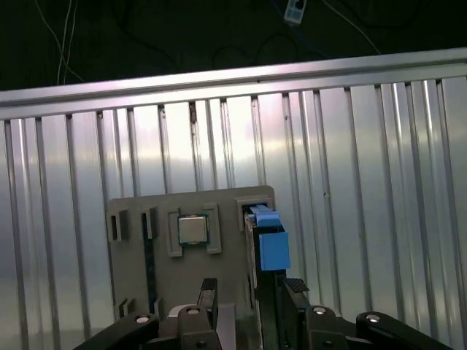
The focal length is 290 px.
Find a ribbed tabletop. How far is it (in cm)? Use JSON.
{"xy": [365, 183], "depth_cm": 36.8}
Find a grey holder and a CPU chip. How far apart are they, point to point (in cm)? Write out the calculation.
Grey holder: pixel (132, 263), depth ≈ 35.8 cm
CPU chip: pixel (193, 230), depth ≈ 34.5 cm
Gap in the image plane ≈ 9.0 cm
Depth gap = 35.8 - 34.5 = 1.3 cm
Distance = √(gap in the image plane² + depth gap²) = √(9.0² + 1.3²) = 9.1 cm
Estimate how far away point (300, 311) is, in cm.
11.7
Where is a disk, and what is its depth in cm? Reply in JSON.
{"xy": [269, 244], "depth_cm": 20.6}
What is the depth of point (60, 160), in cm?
36.9
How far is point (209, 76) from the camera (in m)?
0.370
